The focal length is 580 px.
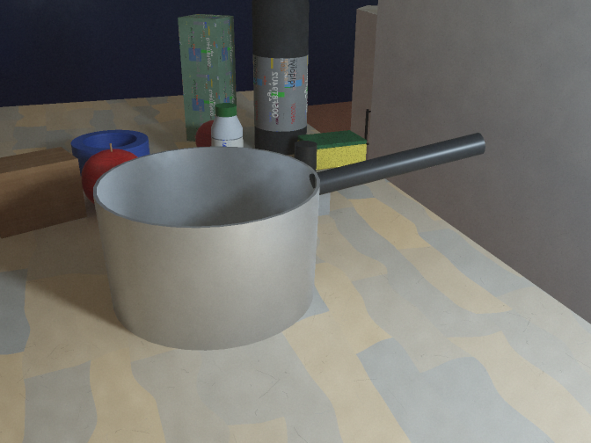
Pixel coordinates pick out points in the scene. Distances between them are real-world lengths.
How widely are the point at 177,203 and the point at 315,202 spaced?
0.19m

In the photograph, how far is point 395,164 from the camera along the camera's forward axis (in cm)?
54.8

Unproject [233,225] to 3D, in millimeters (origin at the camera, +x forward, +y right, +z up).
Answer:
(440, -47, -3)

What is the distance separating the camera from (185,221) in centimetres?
63.6

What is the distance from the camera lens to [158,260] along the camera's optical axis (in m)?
0.45

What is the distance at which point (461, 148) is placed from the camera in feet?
1.82

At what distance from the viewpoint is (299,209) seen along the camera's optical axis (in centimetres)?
47.4

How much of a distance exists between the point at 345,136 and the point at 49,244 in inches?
18.38

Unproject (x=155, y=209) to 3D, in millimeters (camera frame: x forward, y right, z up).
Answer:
(610, -147, 12)

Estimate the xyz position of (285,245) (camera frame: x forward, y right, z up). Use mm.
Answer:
(474, -8, -20)

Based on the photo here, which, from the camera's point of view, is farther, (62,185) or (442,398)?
(62,185)

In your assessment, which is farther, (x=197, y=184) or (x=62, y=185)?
(x=62, y=185)

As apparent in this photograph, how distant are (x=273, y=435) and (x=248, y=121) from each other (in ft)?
2.67

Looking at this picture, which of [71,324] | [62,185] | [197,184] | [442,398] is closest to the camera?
[442,398]

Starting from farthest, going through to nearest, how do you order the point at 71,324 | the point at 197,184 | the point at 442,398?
the point at 197,184, the point at 71,324, the point at 442,398

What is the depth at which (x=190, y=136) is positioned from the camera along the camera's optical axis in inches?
39.87

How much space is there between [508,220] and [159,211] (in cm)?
71.0

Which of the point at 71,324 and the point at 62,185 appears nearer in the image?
the point at 71,324

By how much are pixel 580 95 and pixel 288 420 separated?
0.72 meters

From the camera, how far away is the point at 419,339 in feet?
1.65

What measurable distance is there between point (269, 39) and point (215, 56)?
109 mm

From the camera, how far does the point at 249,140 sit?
1.02 metres

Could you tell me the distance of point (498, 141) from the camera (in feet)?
3.52
